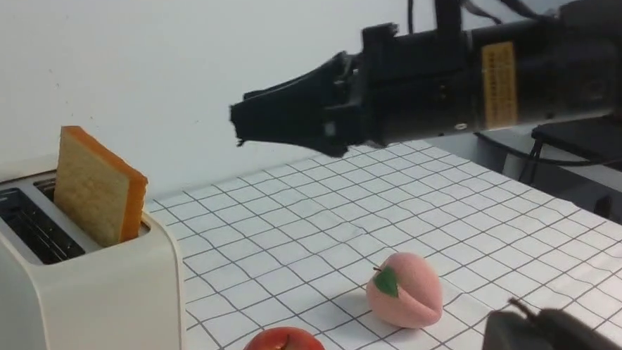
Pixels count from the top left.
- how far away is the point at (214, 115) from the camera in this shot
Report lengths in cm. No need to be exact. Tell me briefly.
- The estimated depth of the point at (214, 115) from the camera is 89 centimeters.
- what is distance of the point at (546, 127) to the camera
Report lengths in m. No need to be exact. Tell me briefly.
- The camera sees the point at (546, 127) at a depth of 1.25 meters.
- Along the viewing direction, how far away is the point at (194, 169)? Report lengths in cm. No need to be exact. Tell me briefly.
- The range from the camera to the point at (194, 169) is 90 centimeters.
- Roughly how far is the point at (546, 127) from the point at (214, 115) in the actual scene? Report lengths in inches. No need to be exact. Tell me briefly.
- The distance from the point at (546, 127) to the point at (214, 115) is 27 inches.
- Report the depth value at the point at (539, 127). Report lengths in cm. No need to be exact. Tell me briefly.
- In this image, the depth of the point at (539, 127) is roughly 125 centimeters.
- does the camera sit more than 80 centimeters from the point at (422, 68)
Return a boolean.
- false
